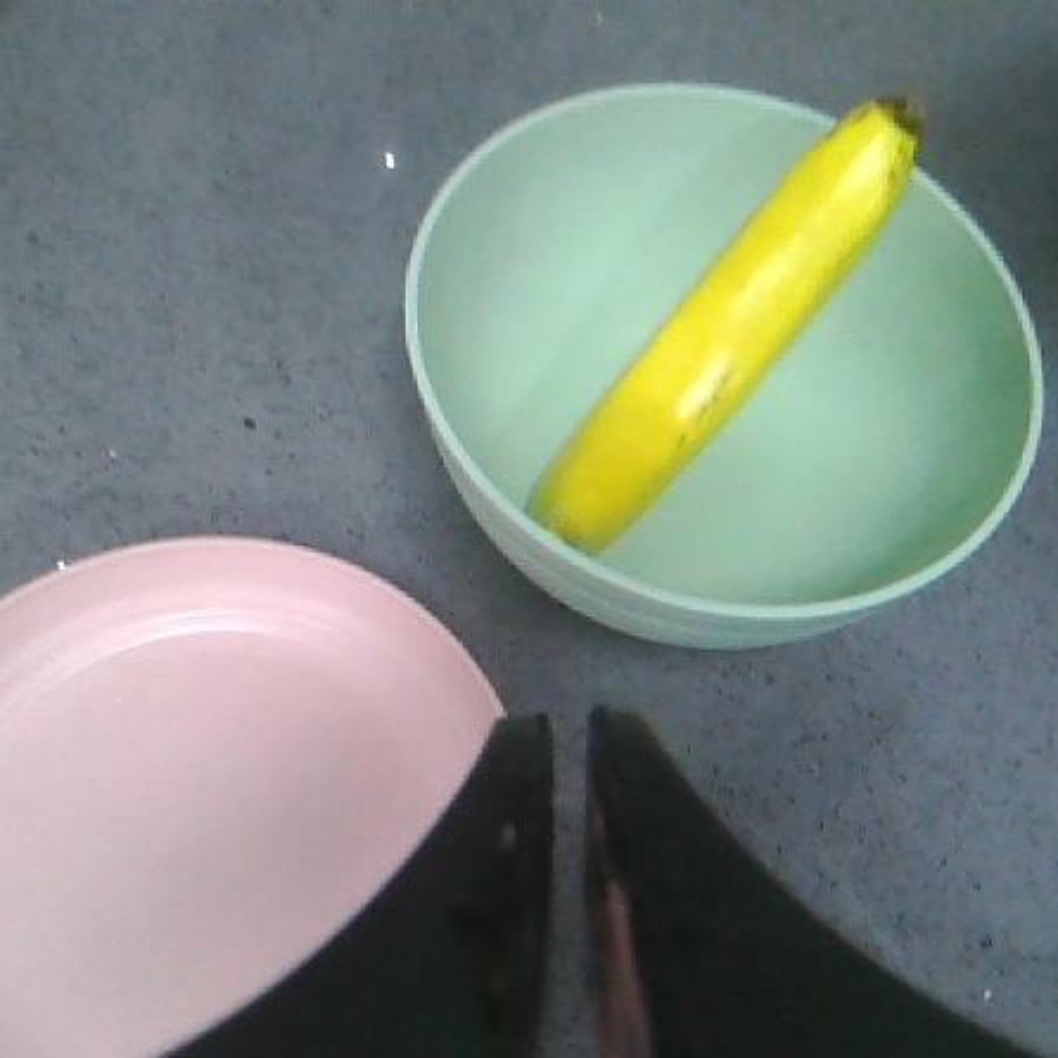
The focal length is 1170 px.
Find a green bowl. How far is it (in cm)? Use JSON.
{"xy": [881, 451], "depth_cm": 41.2}
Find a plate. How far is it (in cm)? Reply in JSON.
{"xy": [169, 760], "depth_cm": 35.5}
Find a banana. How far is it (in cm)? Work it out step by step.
Location: (812, 231)
Edges: (696, 285), (779, 354)
Apparent size = √((779 − 696)² + (354 − 285)²) = 108 px
Real size ≈ 3.6 cm
Distance from the camera = focal length × real size ÷ apparent size = 1170 × 3.6 ÷ 108 = 39.0 cm
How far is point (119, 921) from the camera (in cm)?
33.3
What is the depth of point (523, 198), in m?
0.384
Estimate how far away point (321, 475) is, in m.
0.414
